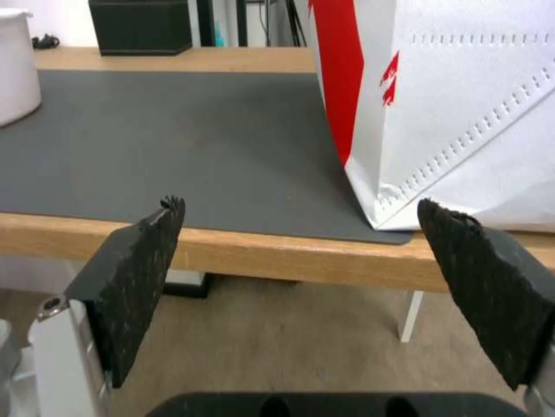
Q1. Quick one: depth of the point at (446, 330)?
A. 44.2 in B. 93.4 in
A1. A

Q2. The point at (395, 203) vs the point at (223, 308), which is nearer the lens?
A. the point at (395, 203) B. the point at (223, 308)
A2. A

Q3. The point at (202, 182) nearer to the lens than the point at (372, 111)?
A. No B. Yes
A3. A

Q4. Quick one: depth of the point at (369, 174)?
A. 4.0 in B. 2.0 in C. 8.3 in
A4. C

